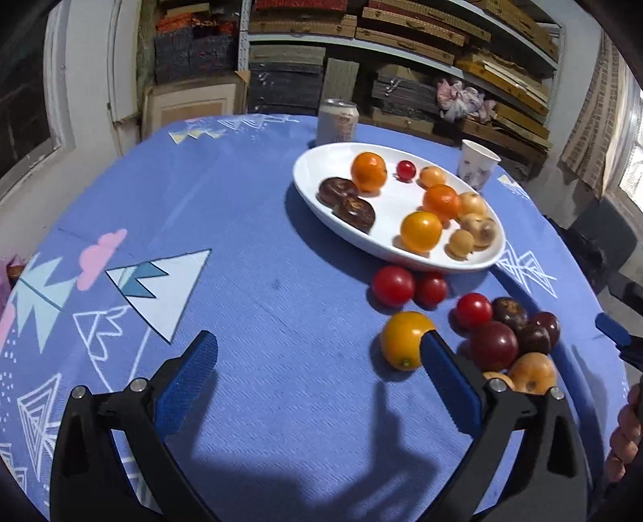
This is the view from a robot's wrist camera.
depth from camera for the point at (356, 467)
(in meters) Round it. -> 0.10 meters
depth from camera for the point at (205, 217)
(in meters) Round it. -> 0.23 meters
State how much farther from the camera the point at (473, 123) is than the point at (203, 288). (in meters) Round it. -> 0.78 meters
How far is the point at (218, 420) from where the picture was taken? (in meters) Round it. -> 0.11 meters
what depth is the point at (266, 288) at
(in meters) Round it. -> 0.18 meters
